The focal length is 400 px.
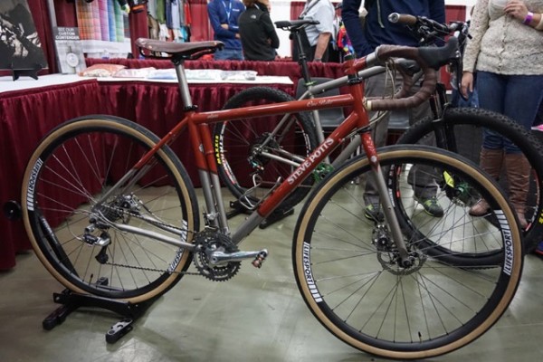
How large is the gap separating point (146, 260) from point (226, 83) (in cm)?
140

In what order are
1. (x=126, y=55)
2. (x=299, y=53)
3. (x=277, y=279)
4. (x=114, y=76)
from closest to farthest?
(x=277, y=279) → (x=299, y=53) → (x=114, y=76) → (x=126, y=55)

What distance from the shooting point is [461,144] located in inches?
98.5

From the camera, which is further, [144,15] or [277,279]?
[144,15]

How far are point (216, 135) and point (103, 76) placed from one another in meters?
1.15

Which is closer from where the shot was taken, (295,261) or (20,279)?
(295,261)

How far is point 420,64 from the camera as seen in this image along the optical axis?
4.00 feet

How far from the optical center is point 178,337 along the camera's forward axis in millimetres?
1521

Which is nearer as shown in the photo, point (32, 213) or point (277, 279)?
point (32, 213)

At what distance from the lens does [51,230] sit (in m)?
1.66

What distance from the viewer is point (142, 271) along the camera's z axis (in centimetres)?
199

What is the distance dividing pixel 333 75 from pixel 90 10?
216 centimetres

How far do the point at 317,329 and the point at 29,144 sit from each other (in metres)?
1.70

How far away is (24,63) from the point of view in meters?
2.45

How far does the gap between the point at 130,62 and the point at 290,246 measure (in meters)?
2.47

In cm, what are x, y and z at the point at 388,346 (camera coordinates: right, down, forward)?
(40, 57, 138)

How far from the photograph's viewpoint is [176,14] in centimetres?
641

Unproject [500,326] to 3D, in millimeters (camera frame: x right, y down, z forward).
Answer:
(912, 578, 1597)

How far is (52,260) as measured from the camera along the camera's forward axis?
64.3 inches

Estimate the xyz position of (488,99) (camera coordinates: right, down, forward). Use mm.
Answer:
(1117, -422, 2068)

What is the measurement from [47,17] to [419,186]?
2.87m

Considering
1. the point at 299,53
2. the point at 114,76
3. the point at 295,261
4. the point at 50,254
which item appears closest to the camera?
the point at 295,261

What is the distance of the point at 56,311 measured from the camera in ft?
5.25
